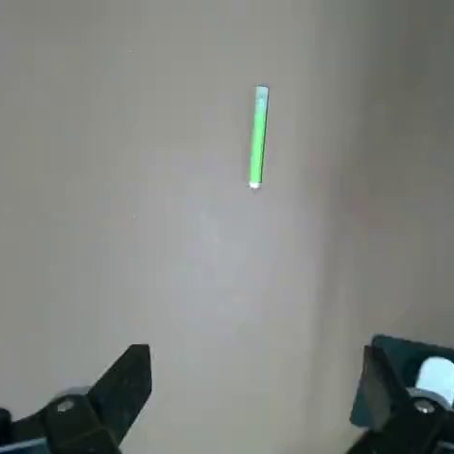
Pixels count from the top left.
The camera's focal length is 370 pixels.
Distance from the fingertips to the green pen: thirty-eight centimetres.
